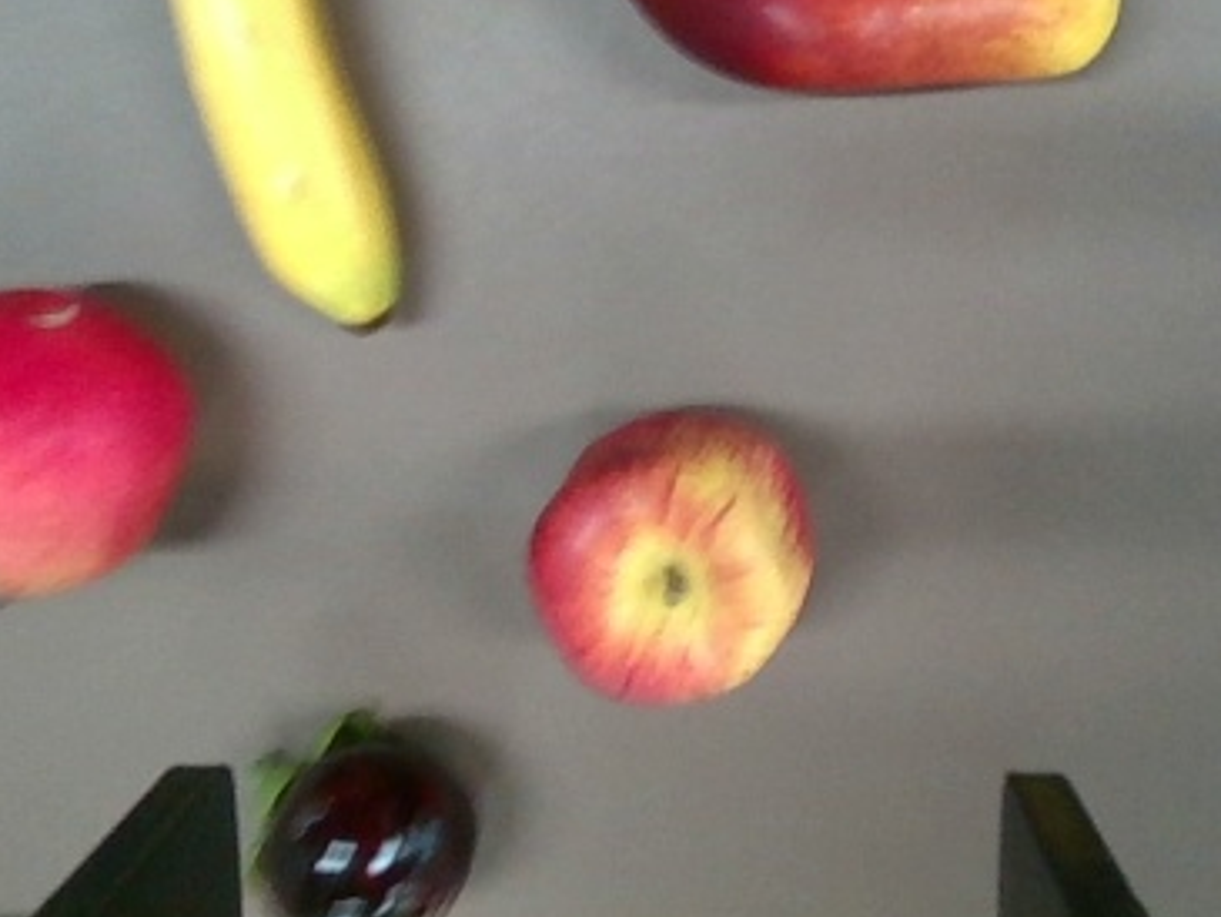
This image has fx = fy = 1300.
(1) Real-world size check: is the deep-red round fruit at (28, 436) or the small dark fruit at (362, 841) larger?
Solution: The deep-red round fruit
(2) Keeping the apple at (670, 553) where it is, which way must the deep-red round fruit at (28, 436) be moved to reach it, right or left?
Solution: Right
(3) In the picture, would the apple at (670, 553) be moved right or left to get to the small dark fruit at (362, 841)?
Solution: Left
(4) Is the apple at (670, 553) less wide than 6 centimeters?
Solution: No
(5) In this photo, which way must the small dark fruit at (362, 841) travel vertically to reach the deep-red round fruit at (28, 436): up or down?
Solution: Up
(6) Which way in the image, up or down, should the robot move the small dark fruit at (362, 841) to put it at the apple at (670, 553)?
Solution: Up
